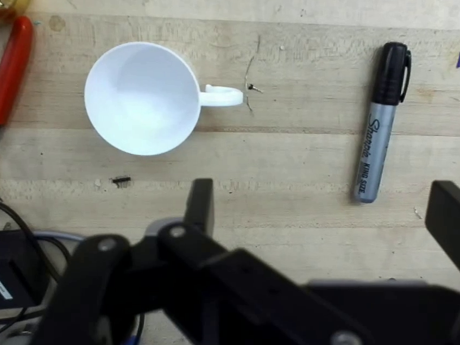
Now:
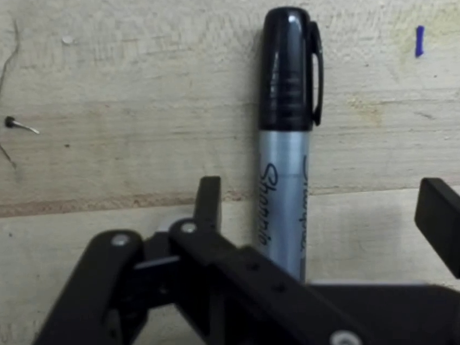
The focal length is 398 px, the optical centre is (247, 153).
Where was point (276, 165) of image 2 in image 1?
[379, 120]
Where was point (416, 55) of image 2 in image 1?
[457, 67]
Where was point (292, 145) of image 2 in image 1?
[387, 111]
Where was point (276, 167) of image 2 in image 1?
[379, 121]
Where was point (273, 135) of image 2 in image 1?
[379, 105]
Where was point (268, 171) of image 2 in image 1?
[374, 123]
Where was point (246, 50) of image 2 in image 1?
[369, 58]
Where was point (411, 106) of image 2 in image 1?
[449, 93]
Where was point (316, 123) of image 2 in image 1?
[401, 101]
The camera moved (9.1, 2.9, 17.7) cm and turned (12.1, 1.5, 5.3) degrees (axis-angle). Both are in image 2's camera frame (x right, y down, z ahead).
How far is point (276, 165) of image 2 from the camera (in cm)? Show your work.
Match in image 1: (379, 120)
Lens distortion: small
Without the rotation = (379, 120) rotated by (-12.1, -1.5, -5.3) degrees = (368, 193)
Parallax in x = 368 - 276 = 92 px
Pixels from centre = 368 - 247 = 121 px
Depth = (focal length * move right - pixels from centre * move ahead) / parallax = (398 * 9.1 - 121 * 17.7) / 92 = (3621.8 - 2141.7) / 92 = 1480.1 / 92 = 16.1 cm
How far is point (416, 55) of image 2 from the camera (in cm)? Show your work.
Match in image 1: (457, 67)
Lens distortion: small
Without the rotation = (457, 67) rotated by (-12.1, -1.5, -5.3) degrees = (434, 135)
Parallax in y = 135 - 55 = 80 px
Pixels from centre = 135 - 153 = -18 px
Depth = (focal length * move down - pixels from centre * move ahead) / parallax = (398 * 2.9 - (-18) * 17.7) / 80 = (1154.2 - (-318.6)) / 80 = 1472.8 / 80 = 18.4 cm
